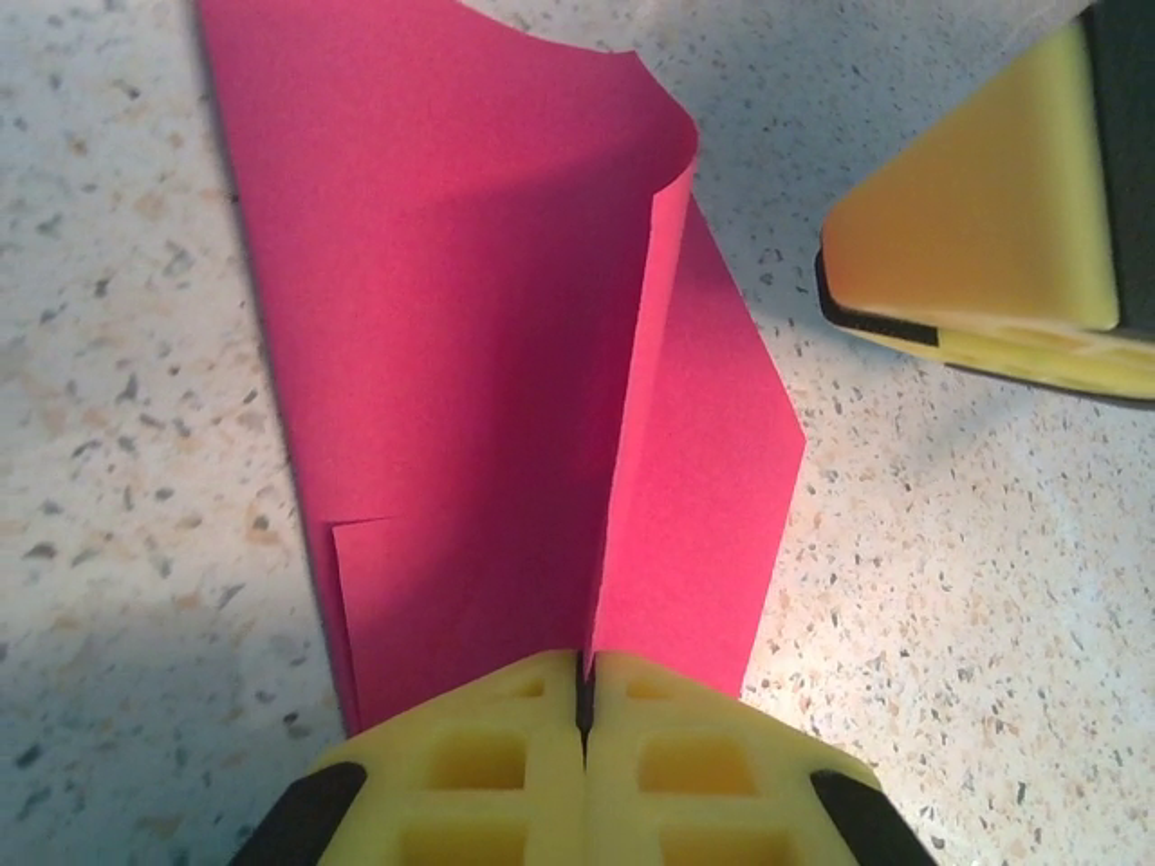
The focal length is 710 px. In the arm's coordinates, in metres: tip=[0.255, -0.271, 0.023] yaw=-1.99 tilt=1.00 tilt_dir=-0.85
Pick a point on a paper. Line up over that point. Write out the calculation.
Paper: at (452, 325)
Where the gripper would land: (535, 693)
Gap right in the image ≈ -0.019 m
Gap up in the image ≈ 0.056 m
Image right, in the arm's axes = (cos(yaw), sin(yaw)) = (cos(-1.99), sin(-1.99)) = (-0.407, -0.913)
Image up, in the arm's axes = (-sin(yaw), cos(yaw)) = (0.913, -0.407)
Move = gap right × image right + gap up × image up = -0.019 × (-0.407, -0.913) + 0.056 × (0.913, -0.407) = (0.059, -0.005) m
Goal = tip + move = (0.255, -0.271) + (0.059, -0.005) = (0.314, -0.276) m
Length of the move = √(0.059² + (-0.005)²) = 0.059 m
Lined up to begin with (within 0.02 m)? 0.059 ≥ 0.02, so no
